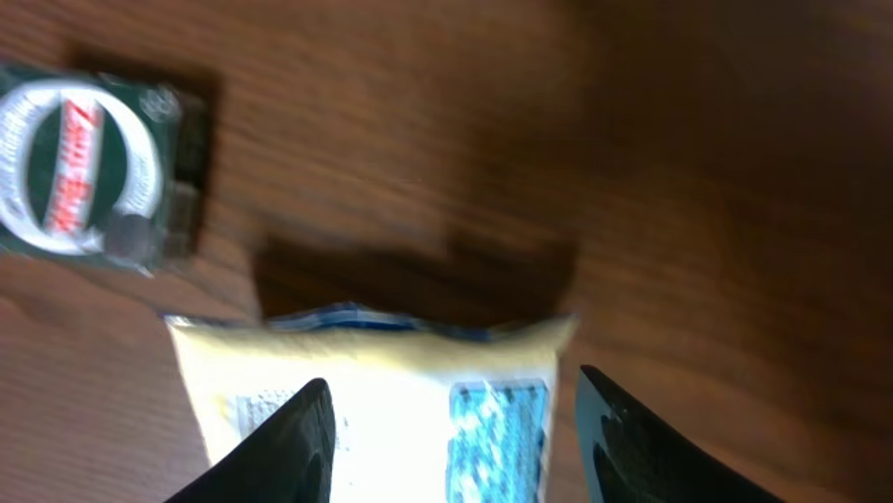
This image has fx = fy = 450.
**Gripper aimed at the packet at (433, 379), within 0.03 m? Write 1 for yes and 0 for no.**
1

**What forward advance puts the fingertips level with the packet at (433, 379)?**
about 3.3 cm

